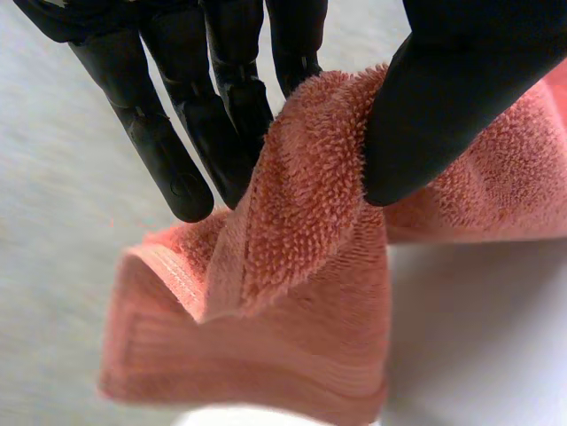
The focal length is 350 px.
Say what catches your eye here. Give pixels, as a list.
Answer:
- orange towel (292,303)

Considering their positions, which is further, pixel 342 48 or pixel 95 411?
pixel 342 48

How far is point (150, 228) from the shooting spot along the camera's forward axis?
1.866 feet

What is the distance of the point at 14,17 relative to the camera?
0.532 metres

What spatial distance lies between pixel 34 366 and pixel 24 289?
0.109 m

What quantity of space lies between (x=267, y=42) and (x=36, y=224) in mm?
519

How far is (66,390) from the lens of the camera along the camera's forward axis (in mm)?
501

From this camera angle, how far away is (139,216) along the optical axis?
565mm

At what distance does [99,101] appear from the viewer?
22.09 inches

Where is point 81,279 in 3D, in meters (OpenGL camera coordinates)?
(-0.308, -0.096, -0.524)

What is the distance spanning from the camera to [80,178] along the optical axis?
0.539 metres

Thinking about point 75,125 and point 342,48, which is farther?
point 342,48

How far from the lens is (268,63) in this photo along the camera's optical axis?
68.2 cm

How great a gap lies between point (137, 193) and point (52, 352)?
0.861 feet

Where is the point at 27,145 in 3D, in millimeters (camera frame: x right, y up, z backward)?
(-385, 105, -518)

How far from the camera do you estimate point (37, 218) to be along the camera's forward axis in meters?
0.512

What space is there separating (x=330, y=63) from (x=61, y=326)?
2.273 feet
